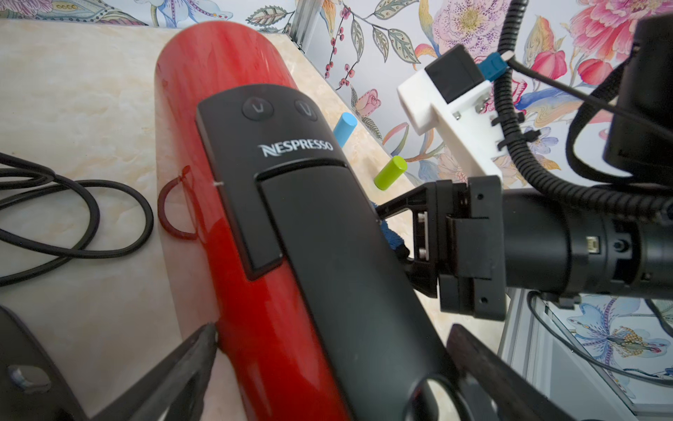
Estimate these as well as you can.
Question: Order the spot at (x=476, y=260) and the spot at (x=494, y=68) by distance to the camera: which is closest?
Answer: The spot at (x=476, y=260).

Question: From where this photo was taken, how far away is the spot at (x=60, y=173) (mm)?
Answer: 226 mm.

Question: i need the depth for the spot at (x=599, y=27)
Answer in mm.
Answer: 311 mm.

Question: Which is further into the scene, the spot at (x=548, y=274) or the spot at (x=602, y=349)?
Answer: The spot at (x=602, y=349).

Question: Please determine how far apart the spot at (x=202, y=59) and the spot at (x=548, y=274) are. Answer in mm.
Answer: 205 mm.

Question: I'm wondering how far the spot at (x=599, y=27) is from the spot at (x=60, y=173). Answer in mm.
Answer: 649 mm.

